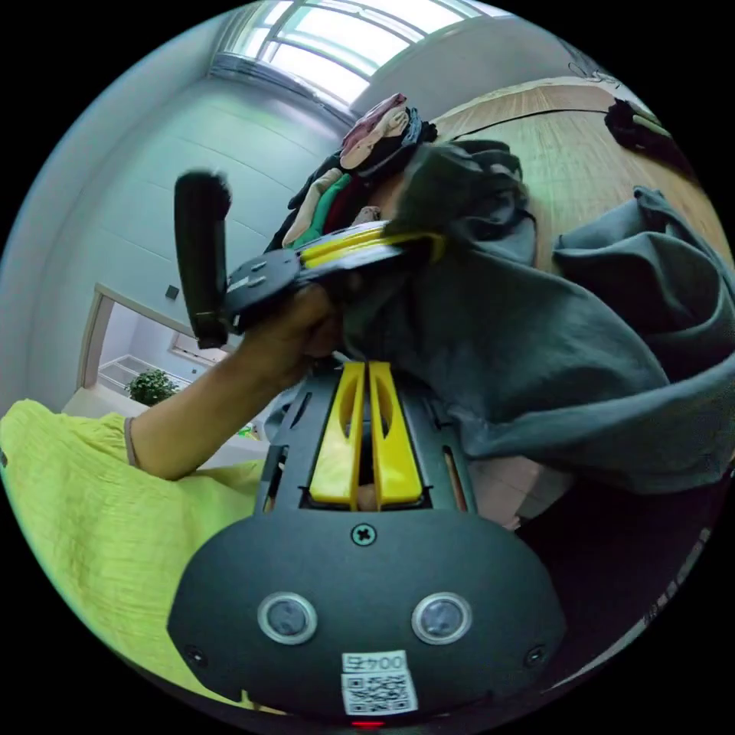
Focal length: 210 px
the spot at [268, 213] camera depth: 166.3 centimeters.
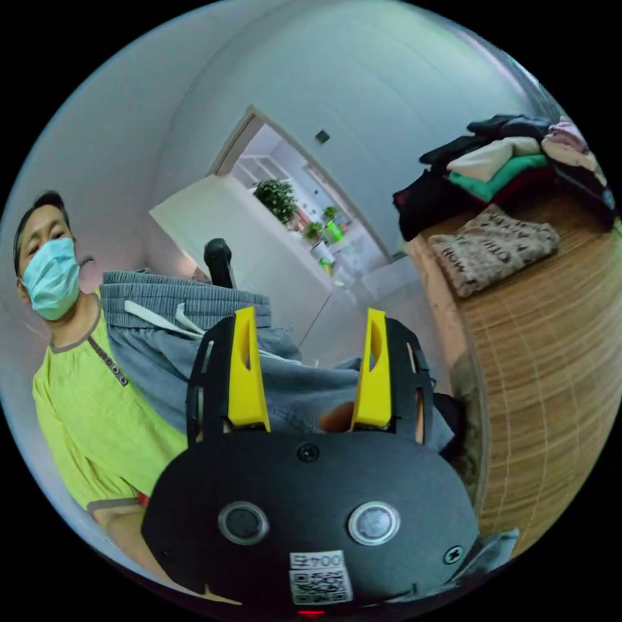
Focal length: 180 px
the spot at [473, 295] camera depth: 34.6 centimeters.
